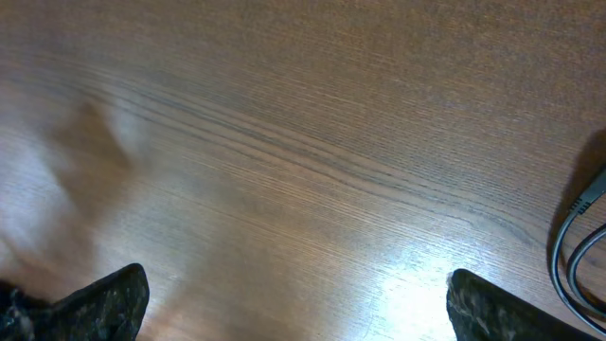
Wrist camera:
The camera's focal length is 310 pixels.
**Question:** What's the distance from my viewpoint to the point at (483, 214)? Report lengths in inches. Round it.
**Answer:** 10 in.

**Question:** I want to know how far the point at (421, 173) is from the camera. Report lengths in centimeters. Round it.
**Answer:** 25 cm.

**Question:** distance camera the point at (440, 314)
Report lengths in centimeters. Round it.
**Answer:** 29 cm.

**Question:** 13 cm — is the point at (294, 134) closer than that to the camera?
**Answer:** No.

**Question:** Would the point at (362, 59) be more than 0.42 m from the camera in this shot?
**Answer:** No.

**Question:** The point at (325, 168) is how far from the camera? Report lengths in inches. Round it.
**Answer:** 11 in.

